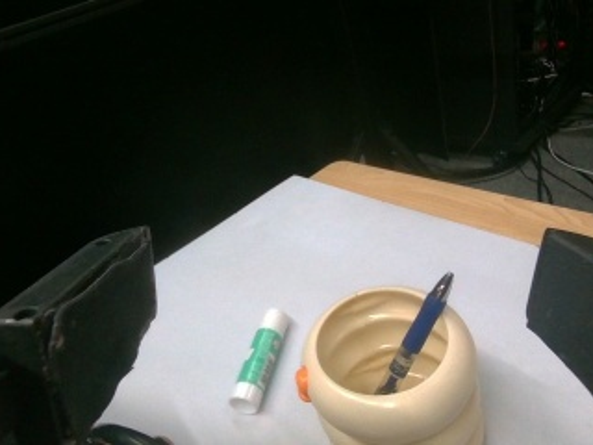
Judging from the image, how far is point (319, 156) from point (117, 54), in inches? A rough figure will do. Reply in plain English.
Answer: The real-world distance between point (319, 156) and point (117, 54) is approximately 30 inches.
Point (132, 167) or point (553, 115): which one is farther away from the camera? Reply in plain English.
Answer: From the camera's viewpoint, the farther of point (132, 167) and point (553, 115) is point (553, 115).
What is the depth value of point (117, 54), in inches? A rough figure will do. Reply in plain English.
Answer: Point (117, 54) appears at a camera distance of 40 inches.
